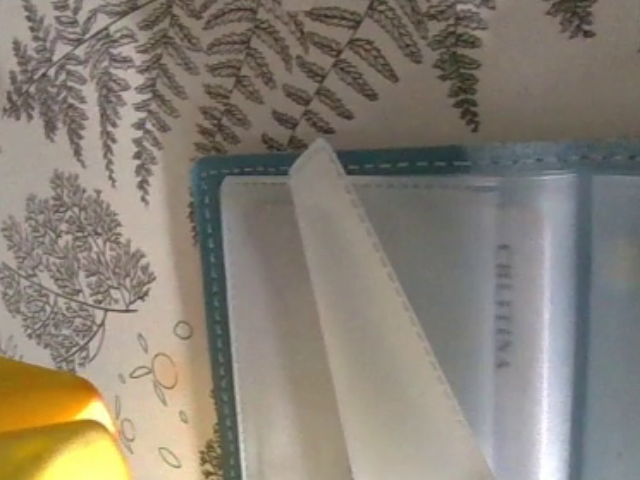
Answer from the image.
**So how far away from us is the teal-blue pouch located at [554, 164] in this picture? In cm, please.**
9.0 centimetres

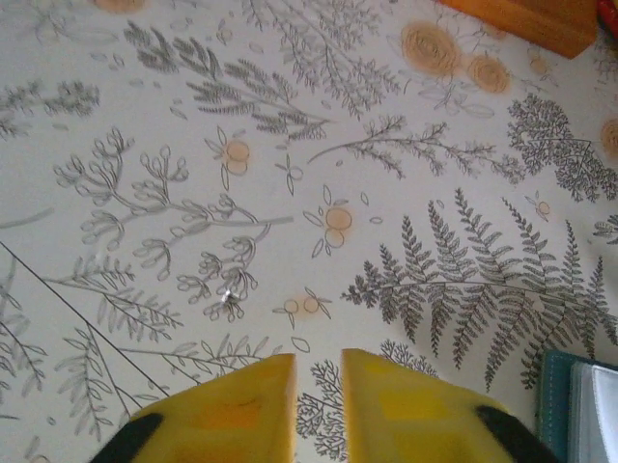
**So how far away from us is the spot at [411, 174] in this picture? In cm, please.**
19.9 centimetres

